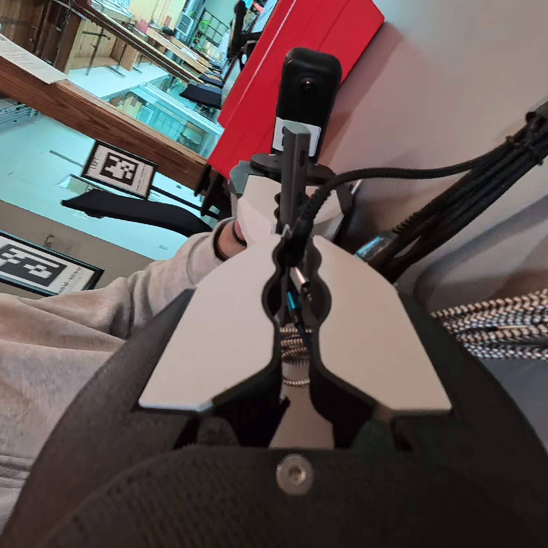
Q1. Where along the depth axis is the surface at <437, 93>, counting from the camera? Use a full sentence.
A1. The surface at <437, 93> sits 22.8 cm from the camera.

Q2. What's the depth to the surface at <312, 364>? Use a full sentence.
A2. The z-distance from the camera to the surface at <312, 364> is 7.7 cm.

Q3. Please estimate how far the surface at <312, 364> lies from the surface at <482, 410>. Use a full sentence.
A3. The actual distance between the surface at <312, 364> and the surface at <482, 410> is close to 3.6 cm.

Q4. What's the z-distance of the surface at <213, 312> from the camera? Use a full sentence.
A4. Seen from the camera, the surface at <213, 312> lies at a depth of 9.0 cm.

